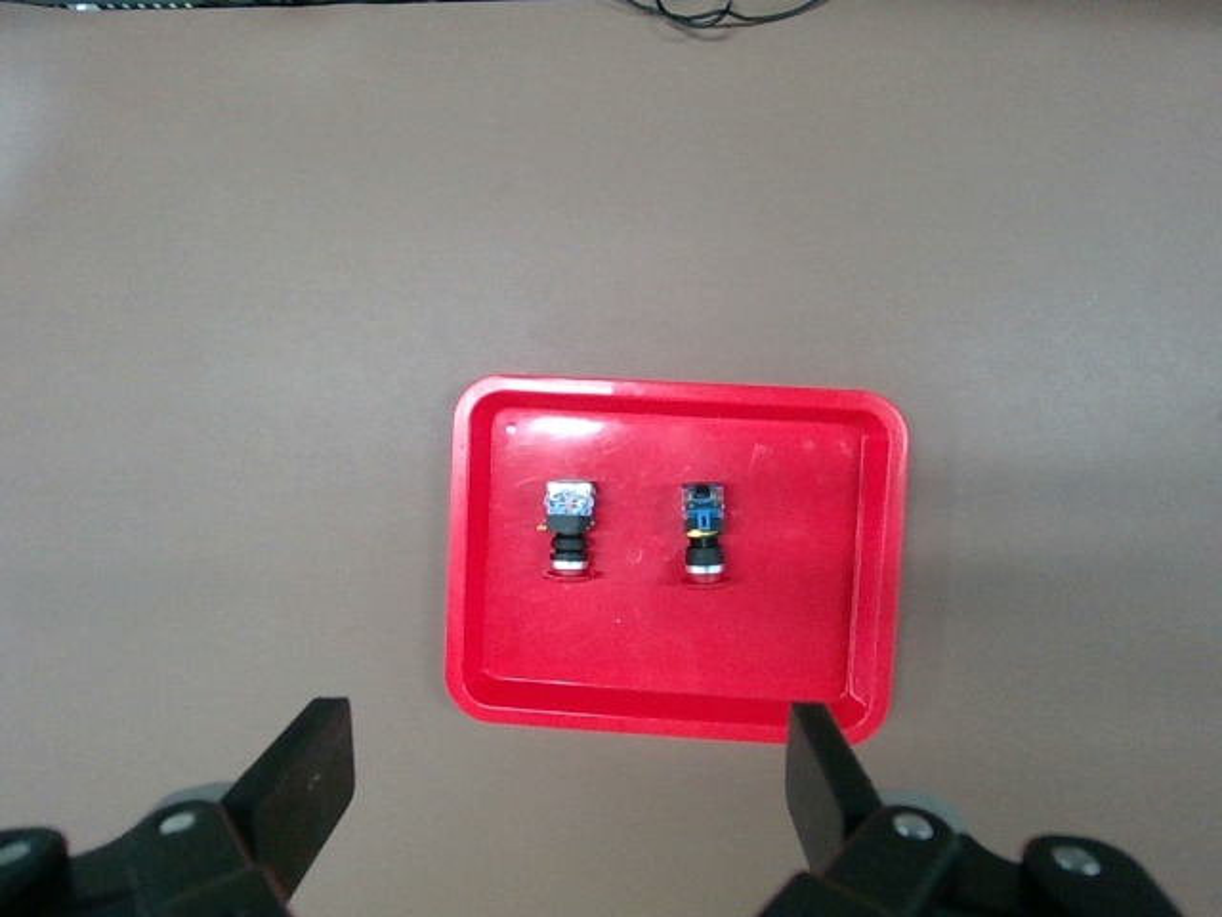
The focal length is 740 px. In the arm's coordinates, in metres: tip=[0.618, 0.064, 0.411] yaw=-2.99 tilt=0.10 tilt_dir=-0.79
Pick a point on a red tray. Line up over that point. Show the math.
Red tray: at (631, 648)
Where the gripper would land: (637, 542)
Offset right in the image ≈ -0.007 m
Offset up in the image ≈ -0.084 m
Image right, in the arm's axes = (cos(yaw), sin(yaw)) = (cos(-2.99), sin(-2.99)) = (-0.989, -0.151)
Image up, in the arm's axes = (-sin(yaw), cos(yaw)) = (0.151, -0.989)
Move = offset right × image right + offset up × image up = -0.007 × (-0.989, -0.151) + (-0.084) × (0.151, -0.989) = (-0.006, 0.084) m
Goal = tip + move = (0.618, 0.064) + (-0.006, 0.084) = (0.612, 0.148) m
Length of the move = √((-0.006)² + 0.084²) = 0.084 m
Lined up before the move (within 0.02 m)? 0.084 ≥ 0.02, so no
